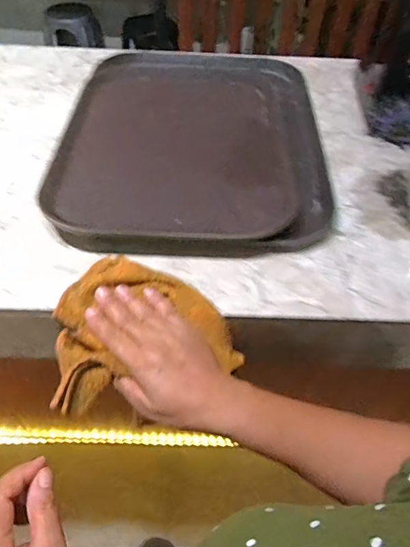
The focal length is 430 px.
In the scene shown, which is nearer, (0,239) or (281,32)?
(0,239)

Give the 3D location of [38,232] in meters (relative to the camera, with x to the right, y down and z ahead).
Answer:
(-0.200, -0.050, 0.517)

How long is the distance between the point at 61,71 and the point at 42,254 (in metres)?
0.448

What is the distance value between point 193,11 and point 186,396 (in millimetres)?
1851

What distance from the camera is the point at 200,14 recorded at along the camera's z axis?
1.794 meters

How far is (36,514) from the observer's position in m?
0.326

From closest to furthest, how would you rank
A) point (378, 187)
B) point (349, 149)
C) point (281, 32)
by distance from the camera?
point (378, 187)
point (349, 149)
point (281, 32)

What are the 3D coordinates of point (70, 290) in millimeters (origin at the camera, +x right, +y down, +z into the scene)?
(-138, 18, 444)

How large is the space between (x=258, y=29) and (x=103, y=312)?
1.928 meters

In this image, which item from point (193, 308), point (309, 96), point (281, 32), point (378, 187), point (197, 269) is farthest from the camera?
point (281, 32)

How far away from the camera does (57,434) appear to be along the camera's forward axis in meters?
1.510

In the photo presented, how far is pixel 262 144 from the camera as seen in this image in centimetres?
61.8

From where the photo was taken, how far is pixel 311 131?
68.1 cm

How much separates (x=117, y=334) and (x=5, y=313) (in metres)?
0.138

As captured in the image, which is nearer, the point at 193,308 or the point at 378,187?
the point at 193,308

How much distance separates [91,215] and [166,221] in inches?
3.45

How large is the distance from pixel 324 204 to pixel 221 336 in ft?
0.785

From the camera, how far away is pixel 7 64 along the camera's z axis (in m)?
0.795

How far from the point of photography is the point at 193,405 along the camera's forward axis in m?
0.375

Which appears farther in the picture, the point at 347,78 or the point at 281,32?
the point at 281,32

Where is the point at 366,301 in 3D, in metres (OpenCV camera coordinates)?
(0.175, 0.030, 0.466)

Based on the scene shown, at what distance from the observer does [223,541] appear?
0.310 meters

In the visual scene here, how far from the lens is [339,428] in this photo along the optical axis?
1.317ft
